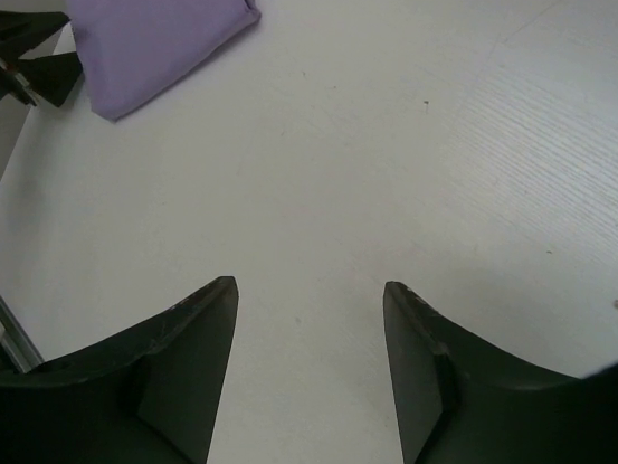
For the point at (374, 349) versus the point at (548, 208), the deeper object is the point at (374, 349).
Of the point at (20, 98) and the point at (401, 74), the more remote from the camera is the point at (20, 98).
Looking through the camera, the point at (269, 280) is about 43.0 cm away.
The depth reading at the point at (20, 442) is 5.1 cm.
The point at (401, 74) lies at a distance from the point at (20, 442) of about 37.6 cm.
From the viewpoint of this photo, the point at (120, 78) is 53.1 cm away.
